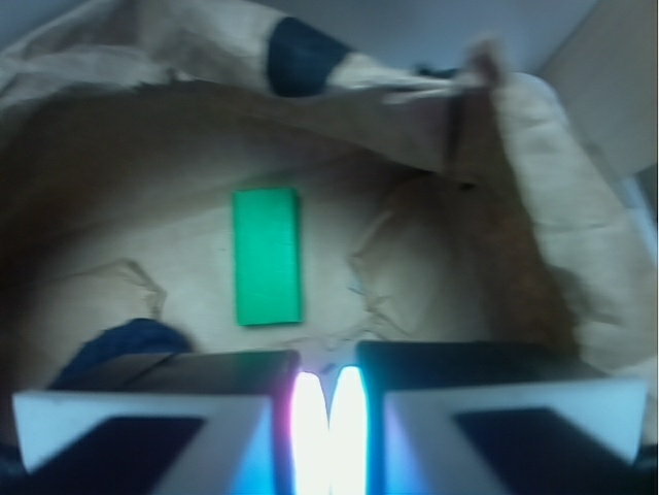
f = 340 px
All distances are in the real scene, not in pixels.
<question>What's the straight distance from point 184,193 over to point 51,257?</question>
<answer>About 0.077 meters</answer>
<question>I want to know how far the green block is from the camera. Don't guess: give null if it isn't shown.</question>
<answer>About 0.164 meters</answer>
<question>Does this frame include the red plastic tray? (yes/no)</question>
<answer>No</answer>
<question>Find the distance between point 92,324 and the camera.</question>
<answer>About 0.163 meters</answer>
